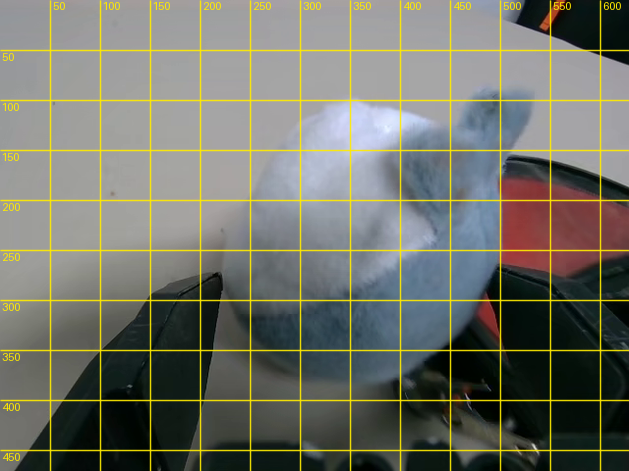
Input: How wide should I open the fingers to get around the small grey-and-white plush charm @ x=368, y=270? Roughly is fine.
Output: 0.06 m
